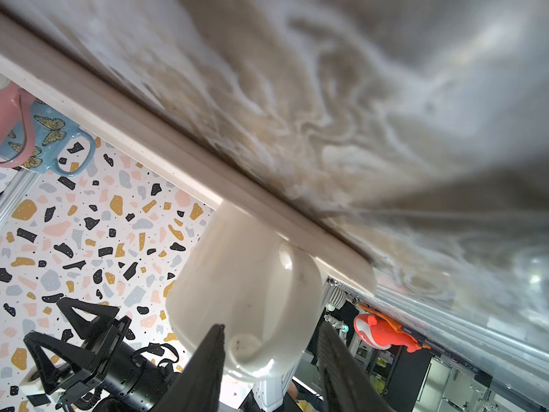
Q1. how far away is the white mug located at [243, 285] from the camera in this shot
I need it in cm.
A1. 11.3

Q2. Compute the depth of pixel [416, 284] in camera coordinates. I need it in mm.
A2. 123

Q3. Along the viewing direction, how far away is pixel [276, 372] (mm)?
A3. 88

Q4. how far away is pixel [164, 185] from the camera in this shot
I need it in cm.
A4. 79.4

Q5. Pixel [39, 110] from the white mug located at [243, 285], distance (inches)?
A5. 18.5

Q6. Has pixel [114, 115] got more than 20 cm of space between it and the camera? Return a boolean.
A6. False

